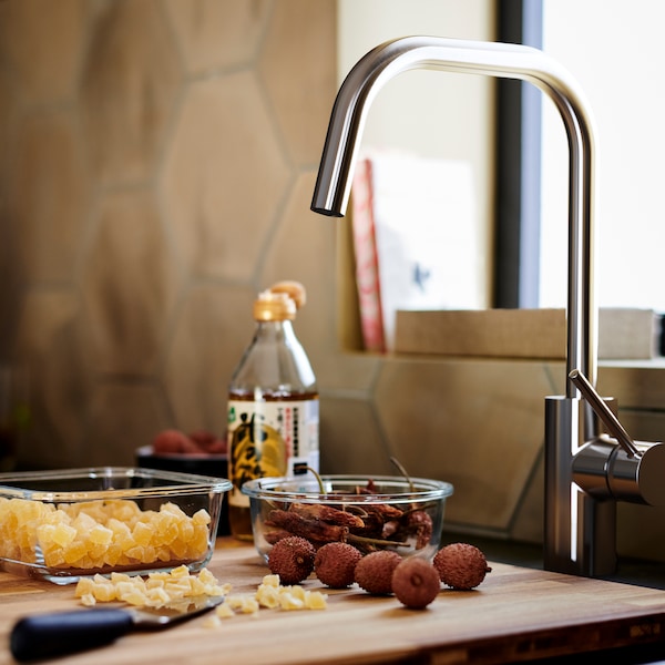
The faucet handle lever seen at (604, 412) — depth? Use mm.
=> 1301 mm
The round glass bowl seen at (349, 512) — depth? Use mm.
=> 1319 mm
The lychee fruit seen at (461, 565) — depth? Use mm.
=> 1257 mm
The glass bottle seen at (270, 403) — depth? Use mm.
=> 1482 mm
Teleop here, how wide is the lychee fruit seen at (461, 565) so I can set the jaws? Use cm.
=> 3.2 cm
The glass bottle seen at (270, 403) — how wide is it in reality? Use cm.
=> 7.4 cm
